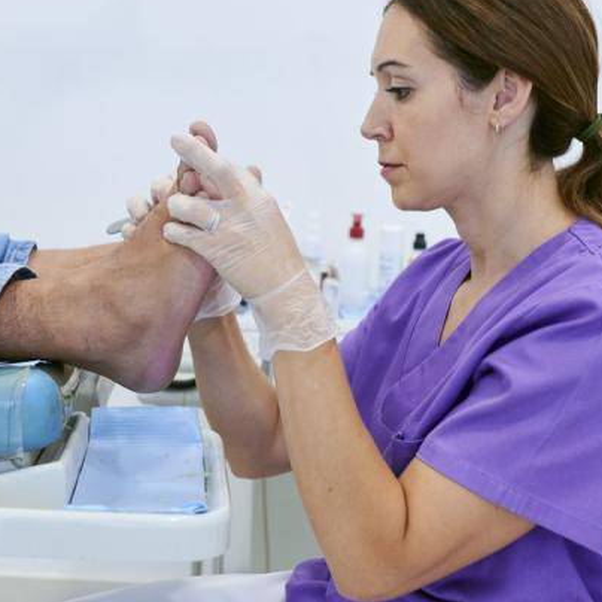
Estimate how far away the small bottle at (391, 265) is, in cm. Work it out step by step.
Edges: (389, 224), (385, 292)
True size ≈ 12.3 cm
Size in pixels = √((389 − 385)² + (292 − 224)²) = 68 px
Focal length ≈ 1030 px
Depth = focal length × true size / size in pixels = 1030 × 12.3 / 68 = 186.3 cm
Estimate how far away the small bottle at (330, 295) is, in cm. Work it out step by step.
Edges: (334, 266), (334, 318)
True size ≈ 9.3 cm
Size in pixels = 318 − 266 = 52 px
Depth = focal length × true size / size in pixels = 1030 × 9.3 / 52 = 184.2 cm
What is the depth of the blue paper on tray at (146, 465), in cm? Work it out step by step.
Edges: (71, 493), (207, 493)
True size ≈ 12.2 cm
Size in pixels = 207 − 71 = 136 px
Depth = focal length × true size / size in pixels = 1030 × 12.2 / 136 = 92.4 cm
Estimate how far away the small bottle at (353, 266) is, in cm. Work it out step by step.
Edges: (355, 212), (353, 320)
True size ≈ 19.6 cm
Size in pixels = √((355 − 353)² + (320 − 212)²) = 108 px
Depth = focal length × true size / size in pixels = 1030 × 19.6 / 108 = 186.9 cm
